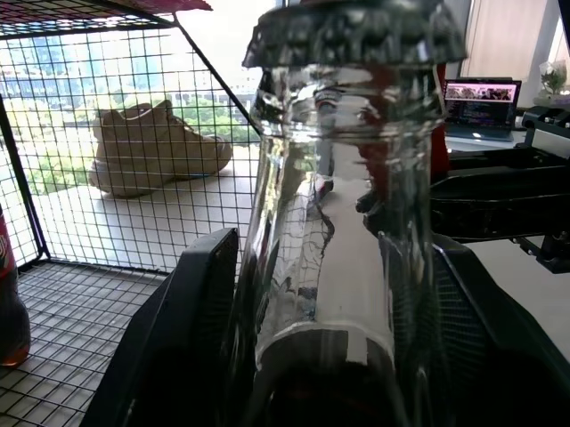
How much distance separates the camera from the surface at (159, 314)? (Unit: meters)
From the viewpoint of this photo, the surface at (159, 314) is 0.064 m away.
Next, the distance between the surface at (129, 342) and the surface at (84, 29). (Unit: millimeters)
Taking depth into account, the surface at (129, 342) and the surface at (84, 29) are 264 mm apart.
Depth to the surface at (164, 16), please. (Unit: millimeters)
The camera sees the surface at (164, 16) at a depth of 215 mm.
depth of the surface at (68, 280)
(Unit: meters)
The camera is separated from the surface at (68, 280) by 0.302 m.
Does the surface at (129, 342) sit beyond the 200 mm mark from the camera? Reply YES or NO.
NO
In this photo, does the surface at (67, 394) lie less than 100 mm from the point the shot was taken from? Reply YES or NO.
NO
